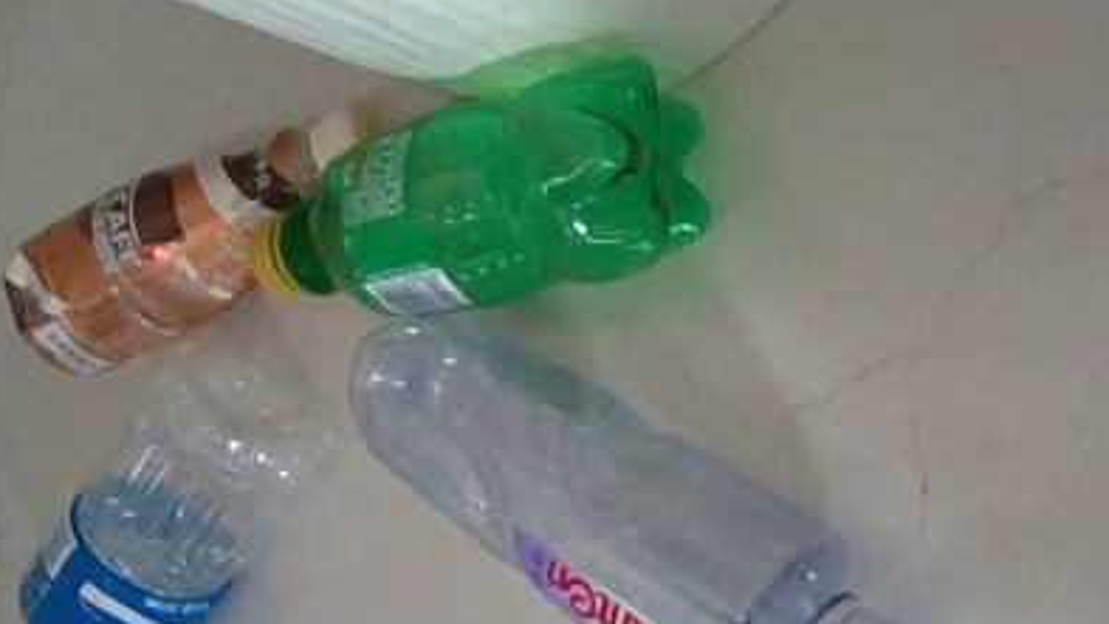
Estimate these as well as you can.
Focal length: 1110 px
How far is the orange-brown bottle at (136, 269) from the green bottle at (486, 201)? Tell me briefly. -> About 169 millimeters, straight-line.
What's the camera depth reading for the green bottle at (486, 201)? Tell me briefly. -> Looks like 302 millimeters.
What's the grasp width for the green bottle at (486, 201)? Tell me briefly. -> roughly 55 millimeters
What's the camera depth reading for the orange-brown bottle at (136, 269)? Tell me briefly. -> 395 millimeters, roughly.
